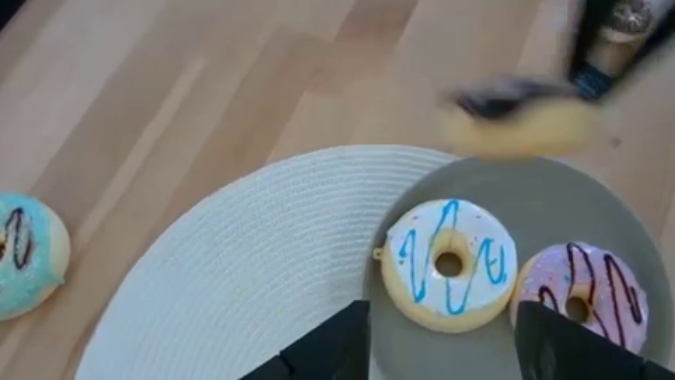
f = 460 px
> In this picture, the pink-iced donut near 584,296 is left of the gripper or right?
That's right.
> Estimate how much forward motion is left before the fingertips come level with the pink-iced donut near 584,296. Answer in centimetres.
15.4 centimetres ahead.
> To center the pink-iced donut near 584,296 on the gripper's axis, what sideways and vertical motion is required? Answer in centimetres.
Go 10.8 centimetres right and 7.0 centimetres down.
